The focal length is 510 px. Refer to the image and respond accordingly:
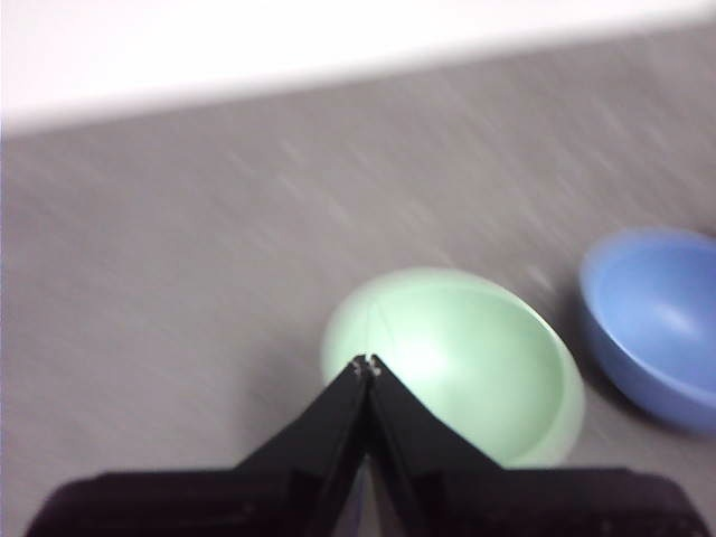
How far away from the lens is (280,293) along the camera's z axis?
47.0 centimetres

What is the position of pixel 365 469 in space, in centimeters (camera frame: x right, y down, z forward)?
(0.0, 4.9, 12.4)

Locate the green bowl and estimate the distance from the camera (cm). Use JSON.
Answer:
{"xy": [459, 375], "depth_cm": 38.7}

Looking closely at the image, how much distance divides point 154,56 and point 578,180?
0.593m

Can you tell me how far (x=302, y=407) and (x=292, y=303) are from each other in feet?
0.354

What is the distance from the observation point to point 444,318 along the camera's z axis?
385 millimetres

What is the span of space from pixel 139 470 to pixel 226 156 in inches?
16.27

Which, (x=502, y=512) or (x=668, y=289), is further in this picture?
(x=668, y=289)

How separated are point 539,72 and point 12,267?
2.453ft

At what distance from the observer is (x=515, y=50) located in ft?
2.792

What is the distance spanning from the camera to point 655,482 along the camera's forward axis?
0.056 metres

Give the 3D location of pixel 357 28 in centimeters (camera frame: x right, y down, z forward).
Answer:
(-1.4, -36.7, 77.7)

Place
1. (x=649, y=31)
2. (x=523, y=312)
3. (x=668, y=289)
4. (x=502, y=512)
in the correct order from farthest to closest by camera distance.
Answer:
(x=649, y=31)
(x=668, y=289)
(x=523, y=312)
(x=502, y=512)

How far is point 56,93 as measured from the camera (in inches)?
28.16

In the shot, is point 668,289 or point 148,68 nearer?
point 668,289

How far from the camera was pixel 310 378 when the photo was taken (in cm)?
40.1

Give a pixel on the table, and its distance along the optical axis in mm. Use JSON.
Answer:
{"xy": [201, 257], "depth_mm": 510}

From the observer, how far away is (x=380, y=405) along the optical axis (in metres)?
0.101

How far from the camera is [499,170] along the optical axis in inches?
23.82
